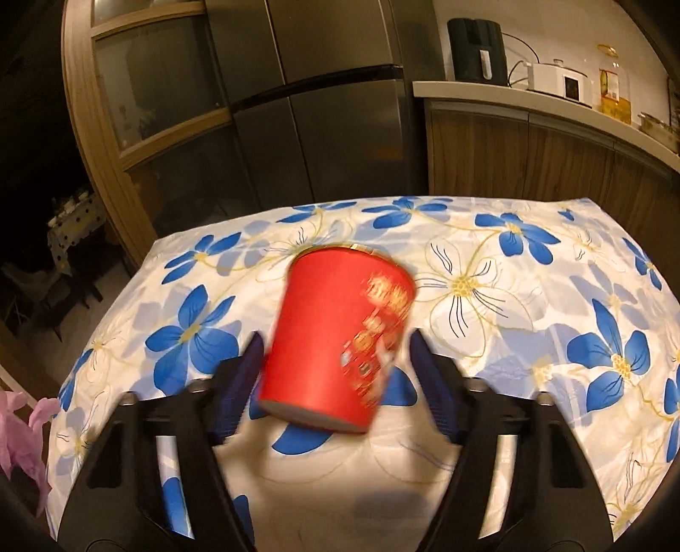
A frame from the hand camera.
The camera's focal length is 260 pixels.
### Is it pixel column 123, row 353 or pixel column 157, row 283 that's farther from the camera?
I'd go with pixel column 157, row 283.

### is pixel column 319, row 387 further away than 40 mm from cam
yes

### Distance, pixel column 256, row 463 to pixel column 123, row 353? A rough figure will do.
I get 167 mm.

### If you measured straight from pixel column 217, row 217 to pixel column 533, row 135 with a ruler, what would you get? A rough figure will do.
1249 mm or so.

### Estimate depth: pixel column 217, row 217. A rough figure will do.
Approximately 1081 mm.

